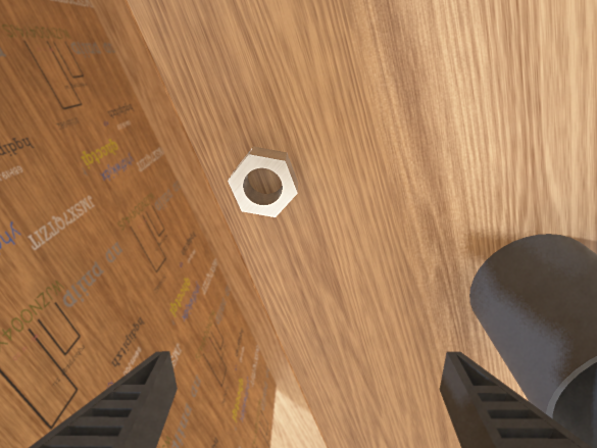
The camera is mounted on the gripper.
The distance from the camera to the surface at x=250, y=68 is 18.4 centimetres.
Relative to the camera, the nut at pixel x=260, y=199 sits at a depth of 20.4 centimetres.
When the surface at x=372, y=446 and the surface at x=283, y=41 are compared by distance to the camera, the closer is the surface at x=283, y=41.
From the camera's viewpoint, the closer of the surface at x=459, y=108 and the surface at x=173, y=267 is the surface at x=459, y=108.
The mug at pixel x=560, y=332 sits 16.5 centimetres from the camera.
